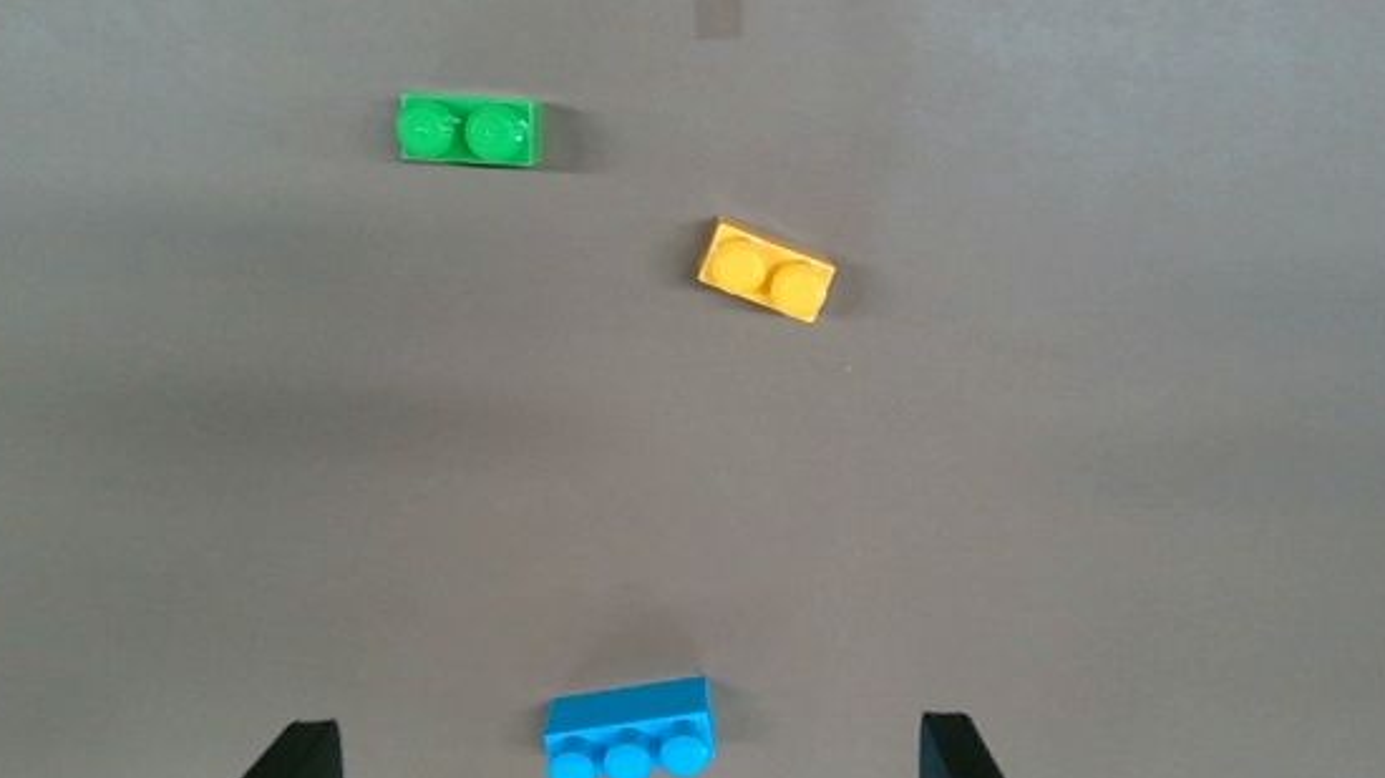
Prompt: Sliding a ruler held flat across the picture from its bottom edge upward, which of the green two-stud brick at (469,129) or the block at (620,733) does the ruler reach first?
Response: the block

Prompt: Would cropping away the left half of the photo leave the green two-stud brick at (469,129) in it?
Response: no

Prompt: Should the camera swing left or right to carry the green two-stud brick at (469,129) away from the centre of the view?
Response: right

